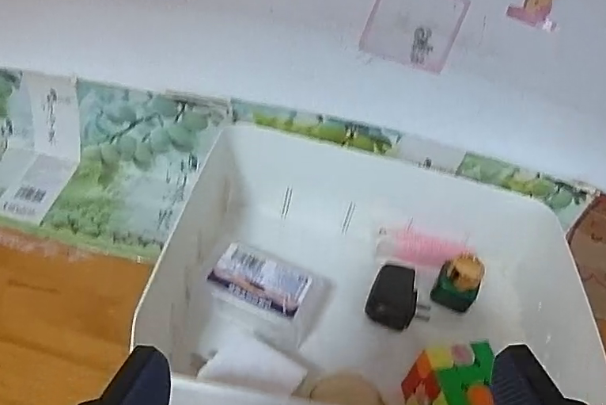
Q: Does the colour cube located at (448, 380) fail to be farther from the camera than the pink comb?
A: yes
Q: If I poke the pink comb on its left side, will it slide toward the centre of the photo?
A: no
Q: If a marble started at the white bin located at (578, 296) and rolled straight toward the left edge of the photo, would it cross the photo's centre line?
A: yes
